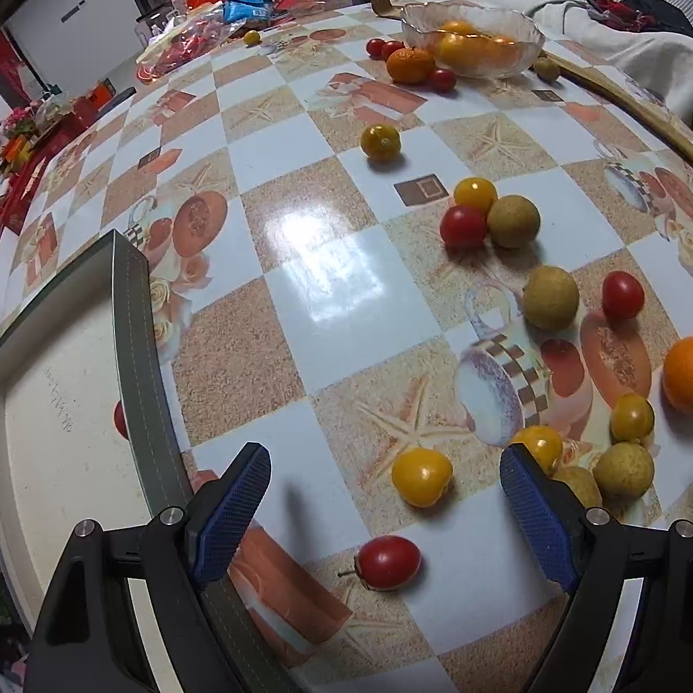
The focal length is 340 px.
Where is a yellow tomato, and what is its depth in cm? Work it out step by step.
Position in the image: (421, 476)
Endpoints: (392, 462), (447, 490)
Size in the image = √((447 - 392)² + (490 - 462)²) = 62 px
Actual size ≈ 2.2 cm
Distance from the camera = focal length · actual size / size in the image = 340 · 2.2 / 62 = 12.1 cm
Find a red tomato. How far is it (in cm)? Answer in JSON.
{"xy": [388, 563], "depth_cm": 10.3}
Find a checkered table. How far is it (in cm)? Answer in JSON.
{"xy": [326, 287], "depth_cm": 15.4}
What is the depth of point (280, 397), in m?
0.141
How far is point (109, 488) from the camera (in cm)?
12.6
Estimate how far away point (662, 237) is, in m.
0.153
